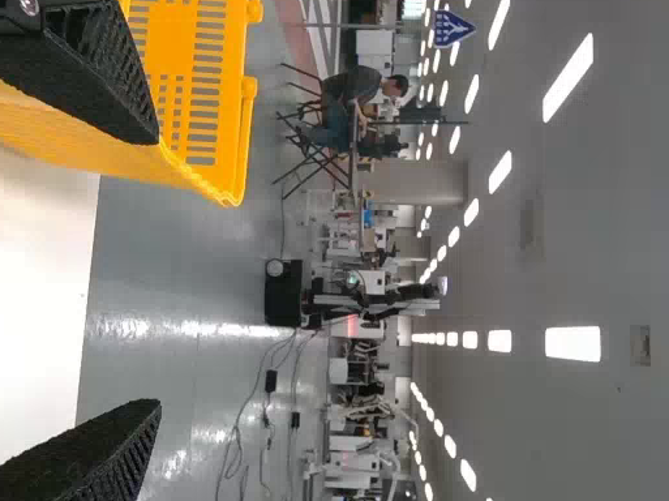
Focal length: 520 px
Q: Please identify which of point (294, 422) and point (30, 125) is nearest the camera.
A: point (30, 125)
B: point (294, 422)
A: A
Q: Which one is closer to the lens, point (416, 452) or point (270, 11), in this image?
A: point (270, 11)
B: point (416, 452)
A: A
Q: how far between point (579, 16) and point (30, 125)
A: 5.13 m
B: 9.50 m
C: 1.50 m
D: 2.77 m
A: A
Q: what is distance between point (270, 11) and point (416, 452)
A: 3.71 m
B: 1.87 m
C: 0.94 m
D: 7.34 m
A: D
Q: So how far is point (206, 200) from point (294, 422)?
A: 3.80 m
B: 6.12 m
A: A
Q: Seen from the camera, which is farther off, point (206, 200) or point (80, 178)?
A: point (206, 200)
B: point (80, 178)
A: A
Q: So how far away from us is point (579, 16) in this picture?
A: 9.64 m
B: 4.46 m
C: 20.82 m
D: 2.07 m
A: B
